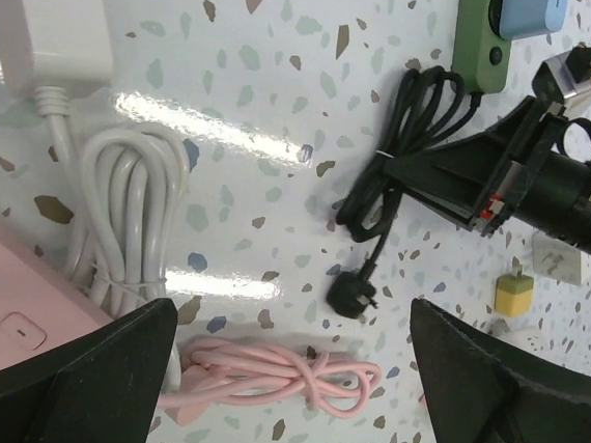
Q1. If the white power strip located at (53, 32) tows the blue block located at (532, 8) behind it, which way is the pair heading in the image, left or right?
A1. left

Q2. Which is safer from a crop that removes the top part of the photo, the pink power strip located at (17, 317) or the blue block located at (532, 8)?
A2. the pink power strip

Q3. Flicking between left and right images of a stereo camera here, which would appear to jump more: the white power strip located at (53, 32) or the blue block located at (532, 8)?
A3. the white power strip

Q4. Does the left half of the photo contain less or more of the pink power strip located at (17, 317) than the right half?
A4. more

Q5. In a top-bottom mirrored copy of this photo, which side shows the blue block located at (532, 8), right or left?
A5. right

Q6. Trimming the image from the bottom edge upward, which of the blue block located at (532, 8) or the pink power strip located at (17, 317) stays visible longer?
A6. the blue block

